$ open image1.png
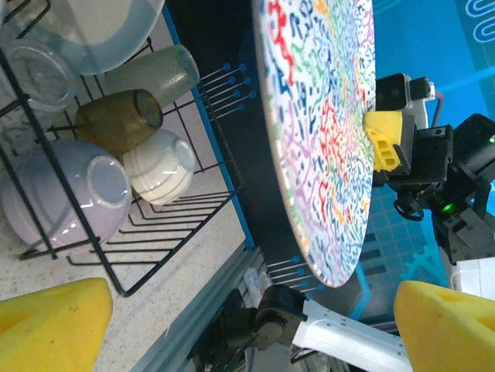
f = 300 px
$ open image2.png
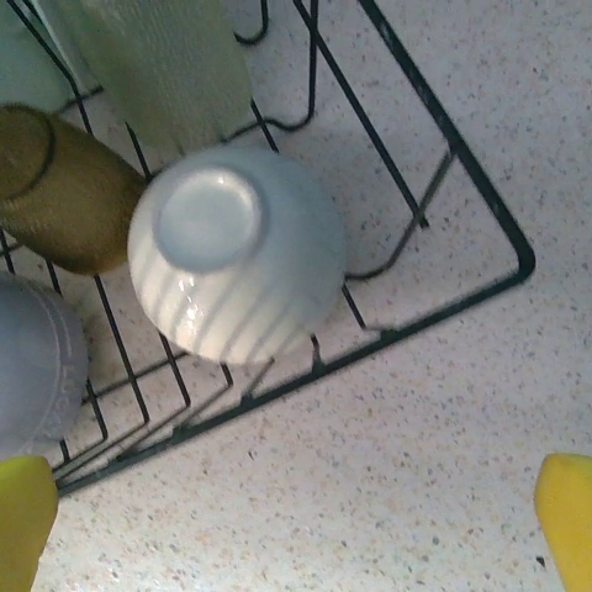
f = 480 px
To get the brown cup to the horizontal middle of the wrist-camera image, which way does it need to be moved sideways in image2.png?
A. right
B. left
A.
